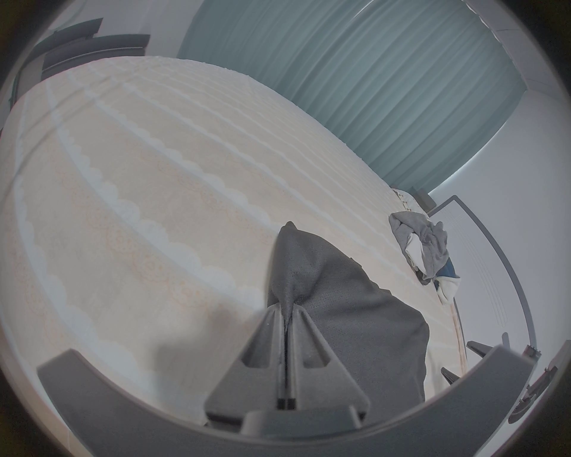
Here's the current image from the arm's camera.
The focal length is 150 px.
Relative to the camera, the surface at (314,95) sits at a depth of 1088 millimetres.
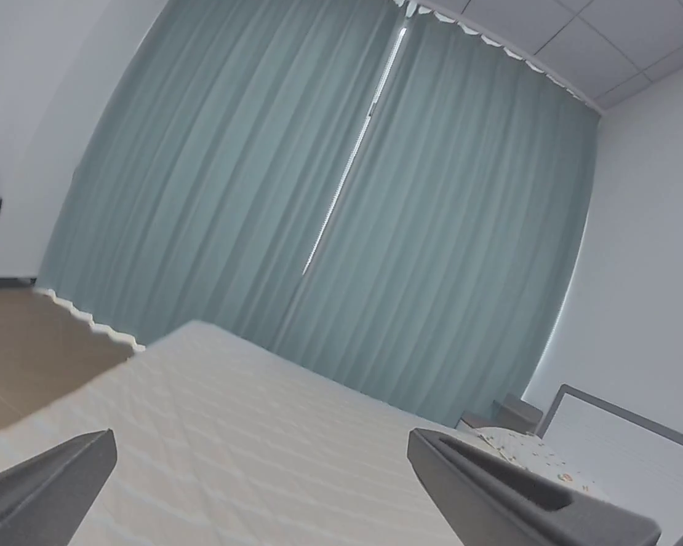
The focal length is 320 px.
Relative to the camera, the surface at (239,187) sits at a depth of 1741 millimetres.
